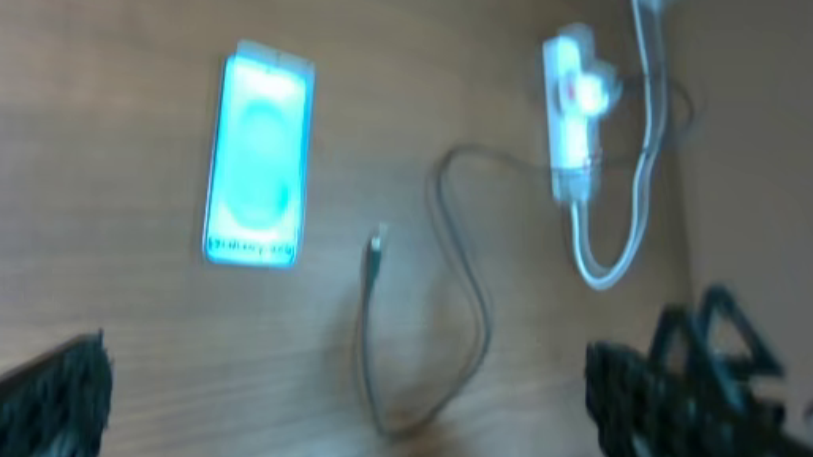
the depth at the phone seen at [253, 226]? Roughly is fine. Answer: 36 cm
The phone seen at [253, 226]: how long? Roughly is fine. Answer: 16 cm
